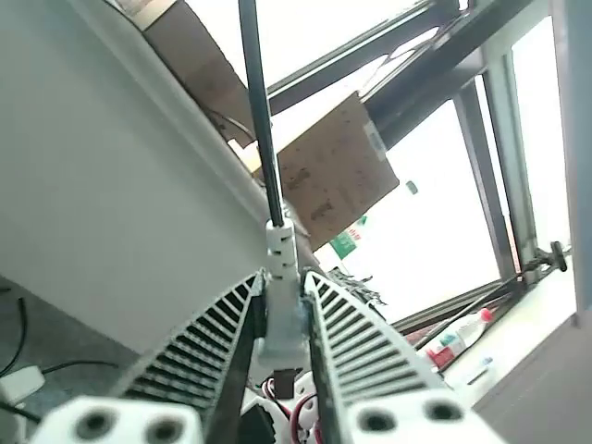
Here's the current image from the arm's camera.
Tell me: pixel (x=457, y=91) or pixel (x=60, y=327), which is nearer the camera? Pixel (x=60, y=327)
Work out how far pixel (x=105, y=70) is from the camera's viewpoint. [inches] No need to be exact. 15 inches
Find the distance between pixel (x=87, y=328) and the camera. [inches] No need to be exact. 20 inches
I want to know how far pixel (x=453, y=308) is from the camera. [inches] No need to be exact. 44 inches
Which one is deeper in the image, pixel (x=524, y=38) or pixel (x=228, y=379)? Pixel (x=524, y=38)
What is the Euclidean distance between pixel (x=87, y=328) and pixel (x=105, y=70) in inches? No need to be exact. 12 inches
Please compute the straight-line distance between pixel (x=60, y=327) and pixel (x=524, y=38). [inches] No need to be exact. 32 inches
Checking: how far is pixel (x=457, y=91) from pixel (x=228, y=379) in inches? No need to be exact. 29 inches
